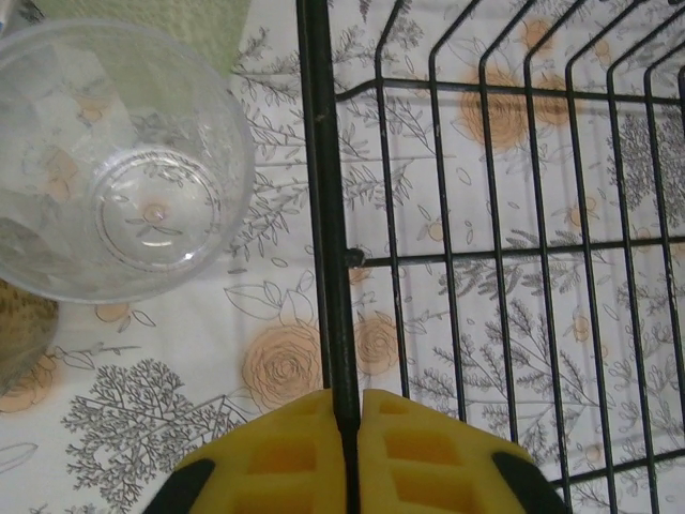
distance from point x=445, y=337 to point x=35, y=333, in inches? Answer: Around 6.6 in
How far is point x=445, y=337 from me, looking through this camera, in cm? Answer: Around 20.8 cm
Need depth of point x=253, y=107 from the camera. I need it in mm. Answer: Around 193 mm
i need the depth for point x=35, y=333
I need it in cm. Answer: Around 13.6 cm
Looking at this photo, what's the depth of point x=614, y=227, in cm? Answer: Around 24.1 cm
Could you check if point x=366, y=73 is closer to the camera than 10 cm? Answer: No
